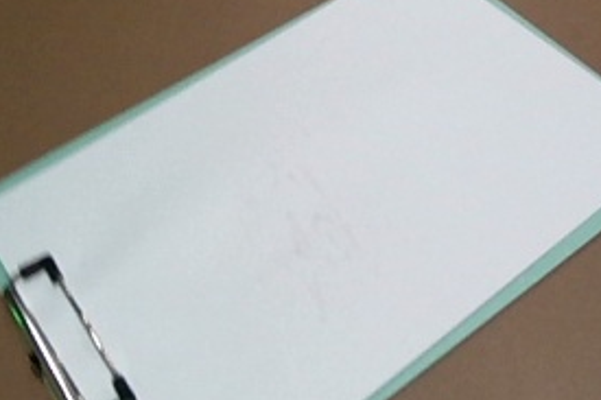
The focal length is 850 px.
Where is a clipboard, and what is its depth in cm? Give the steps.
Position in the image: (276, 239)
Opposite edges: (57, 395), (530, 24)
Size in the image = sqrt((530 - 57)**2 + (395 - 24)**2) = 601 px
Real size ~ 30.8 cm
Depth = focal length * real size / size in the image = 850 * 30.8 / 601 = 43.6 cm
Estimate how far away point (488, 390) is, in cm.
35.4
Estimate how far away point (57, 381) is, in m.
0.361
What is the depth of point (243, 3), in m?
0.521
